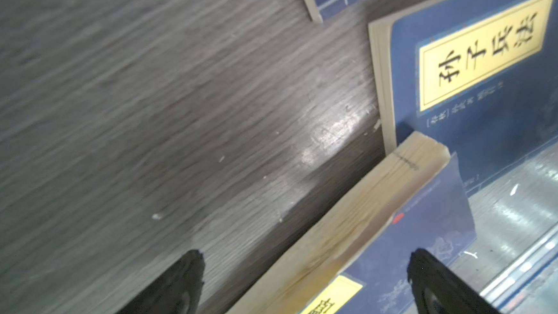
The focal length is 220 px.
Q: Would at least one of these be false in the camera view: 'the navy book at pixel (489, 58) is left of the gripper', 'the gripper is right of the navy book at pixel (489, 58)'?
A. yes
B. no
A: A
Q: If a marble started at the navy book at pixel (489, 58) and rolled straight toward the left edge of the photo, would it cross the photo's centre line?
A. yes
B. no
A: A
